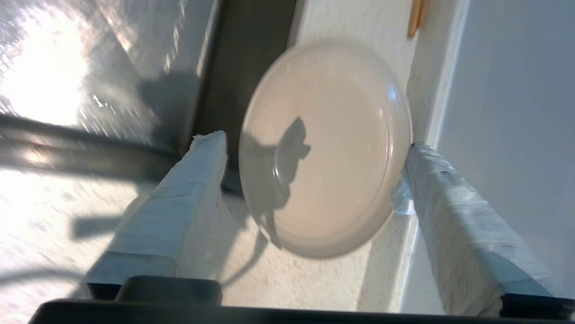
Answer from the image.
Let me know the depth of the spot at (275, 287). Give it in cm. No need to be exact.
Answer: 27cm
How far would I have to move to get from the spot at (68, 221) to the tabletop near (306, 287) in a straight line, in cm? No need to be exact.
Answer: 21cm
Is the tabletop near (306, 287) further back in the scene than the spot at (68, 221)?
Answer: yes
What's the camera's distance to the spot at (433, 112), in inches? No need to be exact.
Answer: 13in
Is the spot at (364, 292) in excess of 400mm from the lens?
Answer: no
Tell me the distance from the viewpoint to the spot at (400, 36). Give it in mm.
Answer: 321mm
